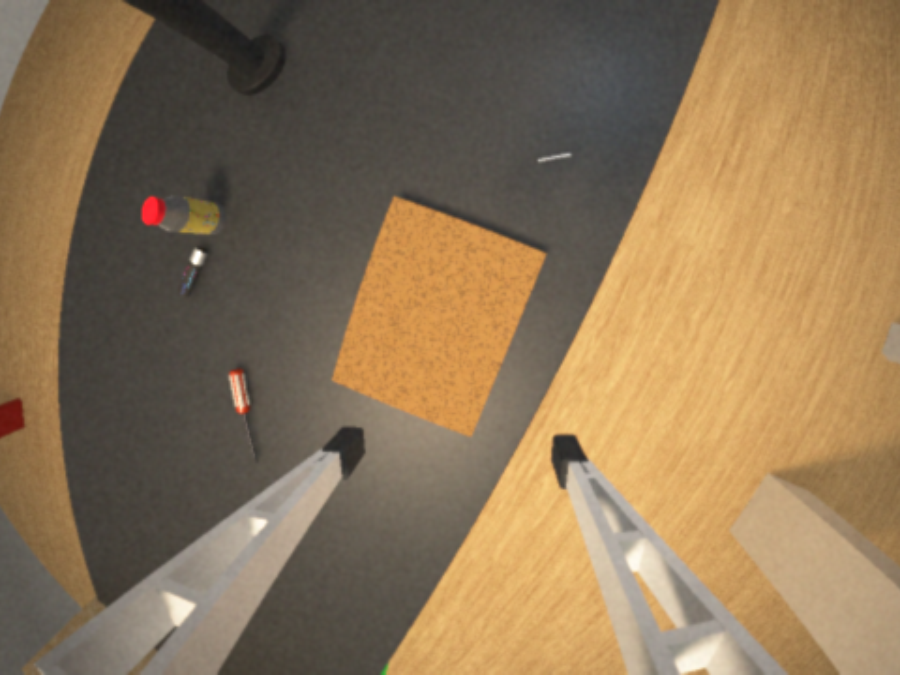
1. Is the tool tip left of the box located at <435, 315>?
no
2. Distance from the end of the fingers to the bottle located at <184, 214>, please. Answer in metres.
roughly 0.44 metres
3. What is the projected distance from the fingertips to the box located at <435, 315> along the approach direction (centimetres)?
It's 30 centimetres.
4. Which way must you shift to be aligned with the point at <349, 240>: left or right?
Left, judging by the image.
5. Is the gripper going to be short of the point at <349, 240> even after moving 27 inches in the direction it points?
no
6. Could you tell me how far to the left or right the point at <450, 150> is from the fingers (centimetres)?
3 centimetres left to line up with the point at <450, 150>.
